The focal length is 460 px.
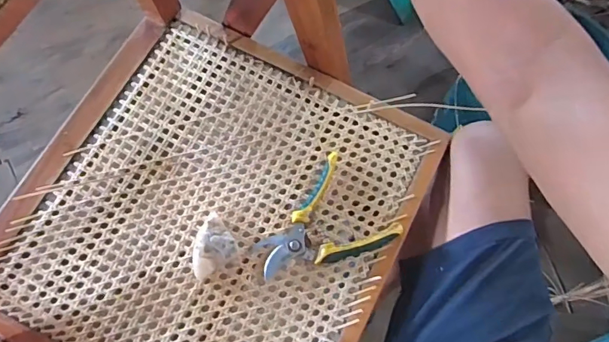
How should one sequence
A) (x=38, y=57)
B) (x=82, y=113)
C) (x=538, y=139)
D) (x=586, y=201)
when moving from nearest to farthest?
(x=586, y=201) → (x=538, y=139) → (x=82, y=113) → (x=38, y=57)

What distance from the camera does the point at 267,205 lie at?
1.986 feet

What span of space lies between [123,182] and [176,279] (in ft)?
0.487

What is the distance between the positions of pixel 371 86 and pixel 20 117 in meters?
0.891

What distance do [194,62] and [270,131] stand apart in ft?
0.505

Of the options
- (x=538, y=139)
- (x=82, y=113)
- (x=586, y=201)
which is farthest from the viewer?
(x=82, y=113)

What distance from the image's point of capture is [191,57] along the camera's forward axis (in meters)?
0.662

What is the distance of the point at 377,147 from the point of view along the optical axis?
64.2 centimetres

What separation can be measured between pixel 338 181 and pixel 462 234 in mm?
177

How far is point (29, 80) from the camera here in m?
1.122

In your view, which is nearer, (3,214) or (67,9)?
(3,214)

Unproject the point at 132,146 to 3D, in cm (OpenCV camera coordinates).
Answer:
(-23.5, -3.2, 61.3)

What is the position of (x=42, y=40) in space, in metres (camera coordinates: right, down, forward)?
(-0.667, -0.331, 1.145)

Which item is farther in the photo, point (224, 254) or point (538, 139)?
point (224, 254)

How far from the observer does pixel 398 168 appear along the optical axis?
0.636m

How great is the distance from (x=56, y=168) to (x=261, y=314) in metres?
0.331

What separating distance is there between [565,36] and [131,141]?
51.4cm

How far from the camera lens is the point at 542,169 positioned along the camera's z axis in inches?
11.05

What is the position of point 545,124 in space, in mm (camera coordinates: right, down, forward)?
(146, -28, 282)

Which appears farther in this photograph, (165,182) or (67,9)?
(67,9)

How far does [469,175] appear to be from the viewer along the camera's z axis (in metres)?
0.623

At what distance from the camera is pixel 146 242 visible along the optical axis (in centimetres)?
57.7

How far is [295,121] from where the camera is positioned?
25.42 inches
